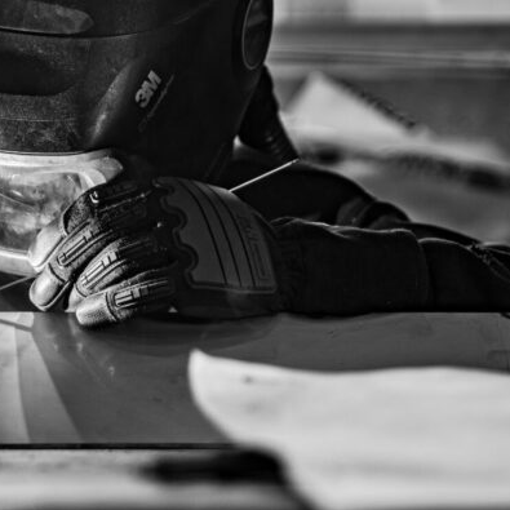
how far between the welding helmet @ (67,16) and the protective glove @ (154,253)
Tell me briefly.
Best guess: 0.23 meters.
